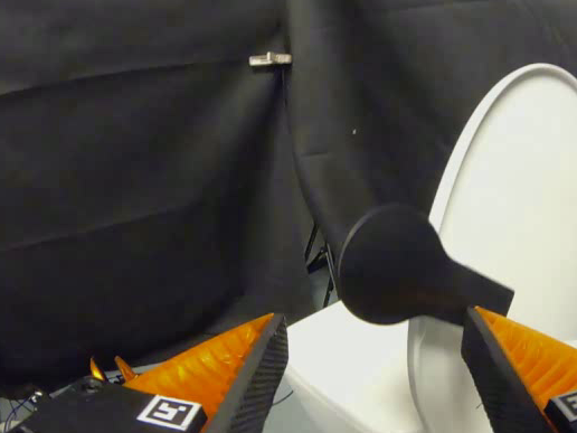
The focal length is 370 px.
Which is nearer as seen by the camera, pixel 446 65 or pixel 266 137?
pixel 446 65

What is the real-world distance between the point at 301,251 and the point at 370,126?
2.002ft

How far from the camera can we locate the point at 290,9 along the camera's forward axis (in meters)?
0.97

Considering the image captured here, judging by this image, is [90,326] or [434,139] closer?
[434,139]

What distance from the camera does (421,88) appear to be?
794 mm

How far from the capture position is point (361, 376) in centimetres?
29.0

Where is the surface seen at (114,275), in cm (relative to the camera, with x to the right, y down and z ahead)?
(-50.9, 20.4, 96.7)

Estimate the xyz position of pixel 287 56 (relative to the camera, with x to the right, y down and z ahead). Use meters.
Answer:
(-0.023, -0.577, 1.068)

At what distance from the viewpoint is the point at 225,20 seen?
0.91m

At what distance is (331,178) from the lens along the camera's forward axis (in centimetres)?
121.0

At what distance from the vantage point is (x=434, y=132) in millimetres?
820

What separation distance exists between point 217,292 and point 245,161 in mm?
501

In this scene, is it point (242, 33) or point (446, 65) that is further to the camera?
point (242, 33)

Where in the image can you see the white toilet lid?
(537, 195)

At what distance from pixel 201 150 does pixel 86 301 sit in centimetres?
61.9

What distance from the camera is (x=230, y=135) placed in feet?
3.49

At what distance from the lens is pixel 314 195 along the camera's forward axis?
4.107 feet

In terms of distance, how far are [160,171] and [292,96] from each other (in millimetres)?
497
